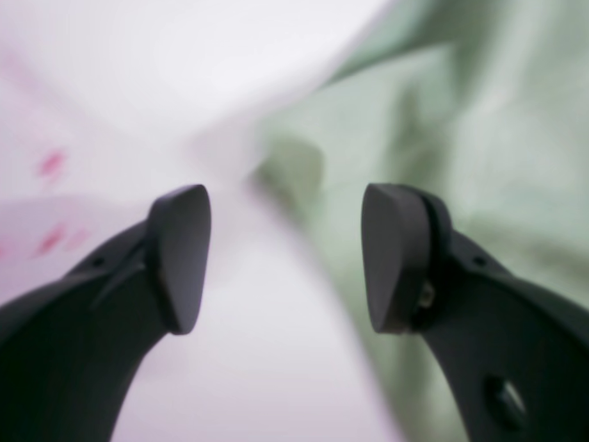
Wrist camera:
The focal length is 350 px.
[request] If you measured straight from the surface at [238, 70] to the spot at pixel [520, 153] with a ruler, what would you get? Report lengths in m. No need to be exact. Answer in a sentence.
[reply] I get 0.14 m.
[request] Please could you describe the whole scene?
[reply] Two dark gripper fingers reach in from the lower left and lower right, with a gap between them. Behind them, a soft, pale green material with folds covers much of the right side, lying over a whitish surface. Pinkish markings show at the left, and the background is quite blurry.
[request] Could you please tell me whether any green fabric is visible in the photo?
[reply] Yes, there is pale green fabric in view.
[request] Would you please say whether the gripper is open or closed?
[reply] It is open.
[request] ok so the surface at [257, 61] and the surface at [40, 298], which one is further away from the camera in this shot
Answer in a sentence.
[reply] The surface at [257, 61] is deeper.
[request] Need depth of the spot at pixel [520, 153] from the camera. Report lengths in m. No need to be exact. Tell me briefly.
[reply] Close to 0.16 m.
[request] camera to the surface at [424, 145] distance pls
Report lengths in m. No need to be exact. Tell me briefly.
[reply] About 0.16 m from the camera.
